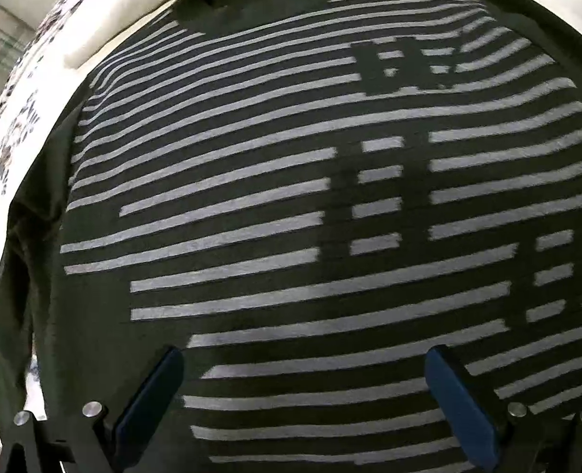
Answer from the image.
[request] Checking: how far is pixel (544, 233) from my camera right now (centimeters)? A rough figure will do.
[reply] 12 centimeters
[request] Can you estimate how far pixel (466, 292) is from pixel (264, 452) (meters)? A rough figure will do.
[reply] 0.13 meters
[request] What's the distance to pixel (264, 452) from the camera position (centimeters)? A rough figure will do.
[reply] 12 centimeters
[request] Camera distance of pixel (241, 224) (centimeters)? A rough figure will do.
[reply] 16 centimeters
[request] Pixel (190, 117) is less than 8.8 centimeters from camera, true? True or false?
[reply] False
